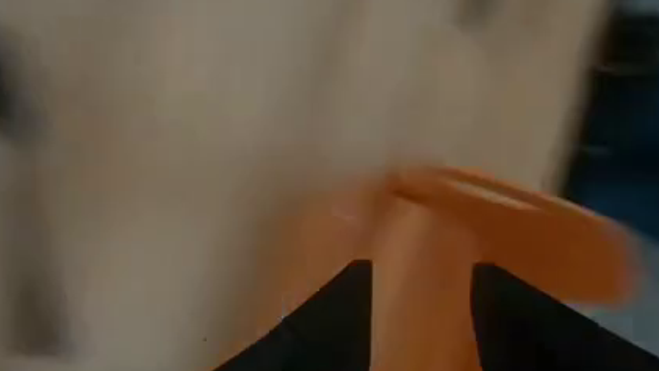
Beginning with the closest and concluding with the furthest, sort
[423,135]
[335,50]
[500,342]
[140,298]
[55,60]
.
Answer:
[500,342]
[55,60]
[140,298]
[335,50]
[423,135]

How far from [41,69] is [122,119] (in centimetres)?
4.3

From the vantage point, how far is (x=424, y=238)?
13.81 inches

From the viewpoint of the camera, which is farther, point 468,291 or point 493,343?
point 468,291

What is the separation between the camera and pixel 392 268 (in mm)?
345

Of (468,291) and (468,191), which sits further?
(468,291)

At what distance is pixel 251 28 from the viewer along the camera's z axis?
0.991 ft

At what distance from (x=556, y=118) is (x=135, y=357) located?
13.21 inches

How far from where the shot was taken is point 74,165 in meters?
0.280

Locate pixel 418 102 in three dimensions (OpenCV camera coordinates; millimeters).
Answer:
(61, -56, 341)

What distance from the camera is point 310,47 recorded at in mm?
314

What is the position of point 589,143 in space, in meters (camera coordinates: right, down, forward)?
(0.212, -0.035, 0.393)

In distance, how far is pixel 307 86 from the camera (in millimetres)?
316

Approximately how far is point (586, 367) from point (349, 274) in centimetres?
4.6

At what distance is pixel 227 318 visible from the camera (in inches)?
12.30

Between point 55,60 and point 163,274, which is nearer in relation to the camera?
point 55,60

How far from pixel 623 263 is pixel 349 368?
0.244m

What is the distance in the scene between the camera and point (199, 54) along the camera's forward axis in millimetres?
294

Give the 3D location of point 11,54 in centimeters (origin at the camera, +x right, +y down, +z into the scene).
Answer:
(-15.4, -6.4, 26.7)

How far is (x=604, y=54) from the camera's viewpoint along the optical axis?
386mm

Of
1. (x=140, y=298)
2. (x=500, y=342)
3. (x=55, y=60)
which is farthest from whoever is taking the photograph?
(x=140, y=298)

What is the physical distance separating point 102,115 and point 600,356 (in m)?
0.275
